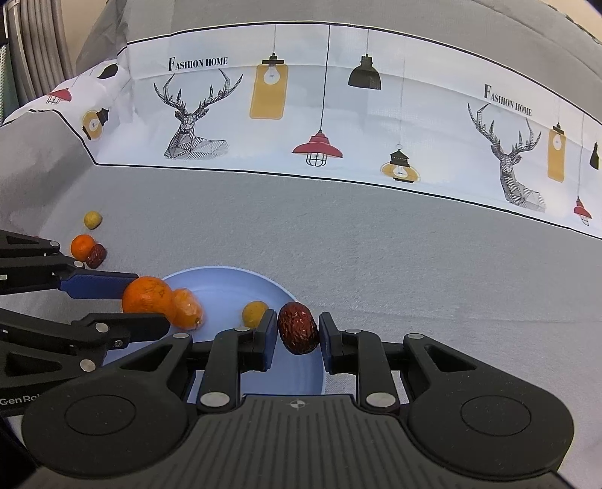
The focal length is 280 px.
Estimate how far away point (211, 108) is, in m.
0.460
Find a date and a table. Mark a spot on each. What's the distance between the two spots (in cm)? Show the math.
Date: pixel (298, 327), depth ~ 13.8 cm
Table: pixel (376, 245), depth ~ 32.5 cm
Offset in the image plane ~ 10.3 cm
Depth offset = 32.5 - 13.8 = 18.7 cm
Total distance = sqrt(offset in the image plane**2 + depth offset**2) = sqrt(10.3**2 + 18.7**2) = 21.3 cm
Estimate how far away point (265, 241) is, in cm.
32.6
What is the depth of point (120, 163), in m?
0.432
